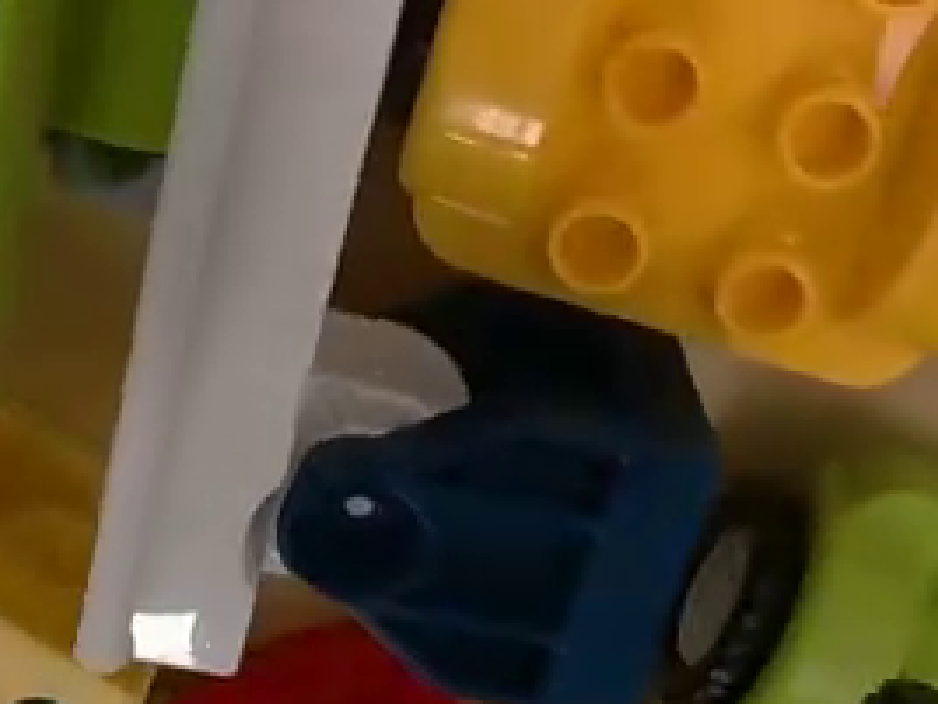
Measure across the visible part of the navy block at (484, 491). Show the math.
True size: about 3.7 cm
Edges: (327, 440), (693, 560)
Size in the image = sqrt((693 - 327)^2 + (560 - 440)^2) = 385 px
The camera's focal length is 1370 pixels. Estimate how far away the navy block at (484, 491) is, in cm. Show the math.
Depth = focal length * true size / size in the image = 1370 * 3.7 / 385 = 13.2 cm
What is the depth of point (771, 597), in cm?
14.3
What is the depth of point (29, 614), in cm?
14.1
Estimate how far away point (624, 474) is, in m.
0.127
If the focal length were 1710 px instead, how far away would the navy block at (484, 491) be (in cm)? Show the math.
Depth = focal length * true size / size in the image = 1710 * 3.7 / 385 = 16.4 cm
